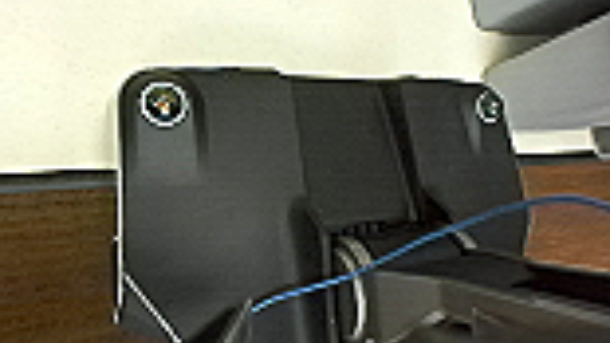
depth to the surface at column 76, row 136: 638 millimetres
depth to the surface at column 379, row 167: 564 millimetres
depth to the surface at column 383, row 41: 883 millimetres
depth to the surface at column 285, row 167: 470 millimetres
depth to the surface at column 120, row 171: 404 millimetres
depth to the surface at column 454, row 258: 386 millimetres
